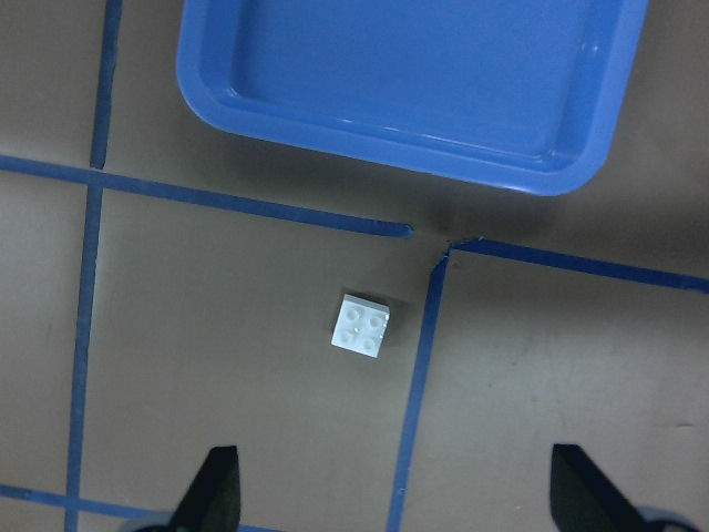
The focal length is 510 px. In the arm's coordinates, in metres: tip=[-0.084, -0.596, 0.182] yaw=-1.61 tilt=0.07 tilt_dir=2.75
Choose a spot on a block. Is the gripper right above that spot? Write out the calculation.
Block: pixel (361, 327)
Where the gripper would land: (382, 308)
Offset right in the image ≈ -0.014 m
Offset up in the image ≈ -0.013 m
Image right, in the arm's axes = (cos(yaw), sin(yaw)) = (cos(-1.61), sin(-1.61)) = (-0.039, -0.999)
Image up, in the arm's axes = (-sin(yaw), cos(yaw)) = (0.999, -0.039)
Move = offset right × image right + offset up × image up = -0.014 × (-0.039, -0.999) + (-0.013) × (0.999, -0.039) = (-0.012, 0.014) m
Target = tip + move = (-0.084, -0.596) + (-0.012, 0.014) = (-0.096, -0.582) m
Distance to move = √((-0.012)² + 0.014²) = 0.018 m
Lined up (within 0.02 m)? 0.018 < 0.02, so yes
